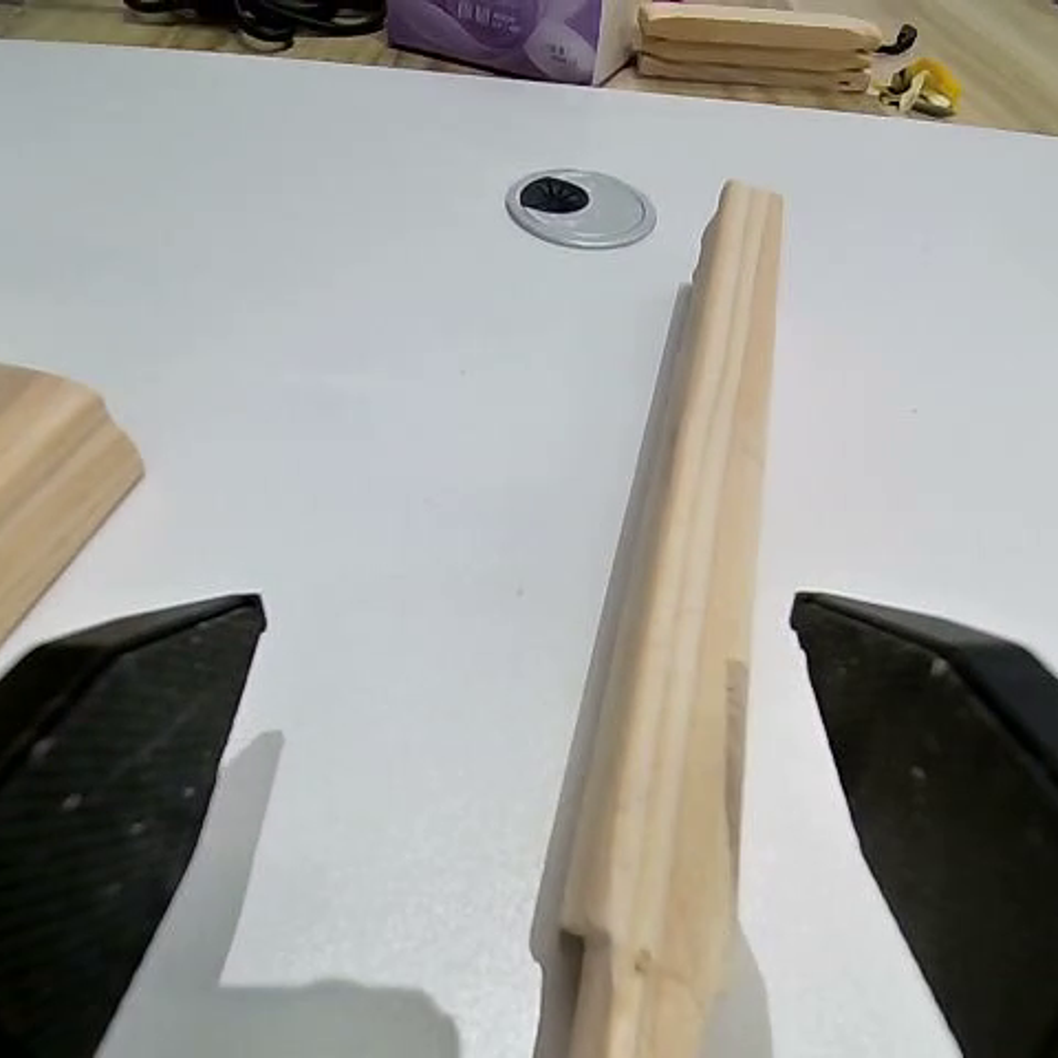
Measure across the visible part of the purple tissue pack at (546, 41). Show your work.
True size: about 13.0 cm
Edges: (391, 41), (631, 41)
Size in the image = 631 - 391 = 240 px
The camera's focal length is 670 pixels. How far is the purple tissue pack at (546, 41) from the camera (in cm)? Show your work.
Distance = focal length * true size / size in the image = 670 * 13.0 / 240 = 36.3 cm
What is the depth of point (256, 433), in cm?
17.7
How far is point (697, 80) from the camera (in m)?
0.382
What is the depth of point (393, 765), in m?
0.130
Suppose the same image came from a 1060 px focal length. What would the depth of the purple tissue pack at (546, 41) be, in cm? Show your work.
Distance = focal length * true size / size in the image = 1060 * 13.0 / 240 = 57.4 cm
